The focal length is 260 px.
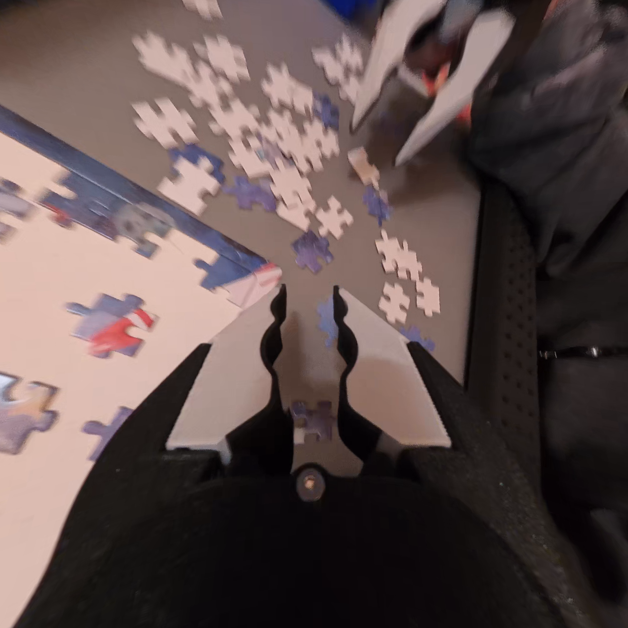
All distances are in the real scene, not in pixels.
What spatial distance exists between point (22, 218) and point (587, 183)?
493 mm

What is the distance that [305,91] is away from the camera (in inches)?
10.03

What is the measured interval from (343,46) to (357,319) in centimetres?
35.7

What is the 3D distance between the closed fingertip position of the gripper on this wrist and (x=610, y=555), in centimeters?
32.0

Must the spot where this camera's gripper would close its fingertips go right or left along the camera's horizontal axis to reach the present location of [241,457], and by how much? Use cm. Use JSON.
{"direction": "left", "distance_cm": 1.6}

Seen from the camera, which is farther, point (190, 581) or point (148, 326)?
point (148, 326)

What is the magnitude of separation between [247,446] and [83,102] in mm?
237

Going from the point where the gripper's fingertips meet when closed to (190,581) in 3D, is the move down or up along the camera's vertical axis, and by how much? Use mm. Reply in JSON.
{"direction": "down", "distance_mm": 55}

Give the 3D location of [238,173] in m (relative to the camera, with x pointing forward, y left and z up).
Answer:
(0.207, 0.059, 0.110)

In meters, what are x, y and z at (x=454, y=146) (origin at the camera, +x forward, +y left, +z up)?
(0.352, -0.188, 0.224)

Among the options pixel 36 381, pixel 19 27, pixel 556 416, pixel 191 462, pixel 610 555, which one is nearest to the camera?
pixel 191 462

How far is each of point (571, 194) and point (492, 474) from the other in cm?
39.2

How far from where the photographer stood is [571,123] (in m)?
0.269

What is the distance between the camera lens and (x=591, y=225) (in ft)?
1.015

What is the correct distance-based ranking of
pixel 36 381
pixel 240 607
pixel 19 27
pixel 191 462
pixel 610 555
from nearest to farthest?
pixel 240 607 → pixel 191 462 → pixel 36 381 → pixel 19 27 → pixel 610 555

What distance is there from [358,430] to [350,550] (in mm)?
30

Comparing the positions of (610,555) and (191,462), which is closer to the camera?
(191,462)

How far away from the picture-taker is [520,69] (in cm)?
25.9

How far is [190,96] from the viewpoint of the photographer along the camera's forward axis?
20.2 cm

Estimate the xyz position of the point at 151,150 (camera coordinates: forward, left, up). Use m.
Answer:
(0.181, 0.111, 0.113)

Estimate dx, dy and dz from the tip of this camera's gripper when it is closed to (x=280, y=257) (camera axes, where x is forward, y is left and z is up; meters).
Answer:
(0.053, 0.026, 0.030)

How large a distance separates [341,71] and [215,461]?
0.374 m

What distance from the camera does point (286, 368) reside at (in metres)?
0.188

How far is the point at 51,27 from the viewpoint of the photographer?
0.561ft

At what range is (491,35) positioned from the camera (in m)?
0.177

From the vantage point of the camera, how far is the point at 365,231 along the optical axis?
0.250 metres

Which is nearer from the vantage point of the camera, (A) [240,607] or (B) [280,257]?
(A) [240,607]
